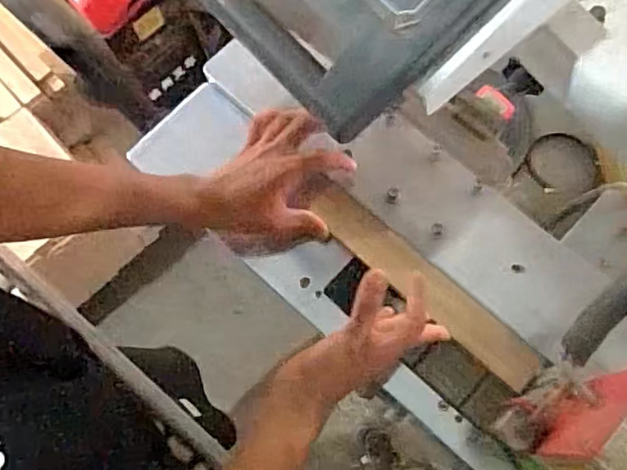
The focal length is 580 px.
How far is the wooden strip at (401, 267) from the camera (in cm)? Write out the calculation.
Edges: (316, 193), (531, 377)
Physical span ≈ 30.6 cm
Apparent span = sqrt((531 - 316)^2 + (377 - 193)^2) = 283 px
Distance = focal length * physical span / apparent span = 580 * 30.6 / 283 = 62.7 cm
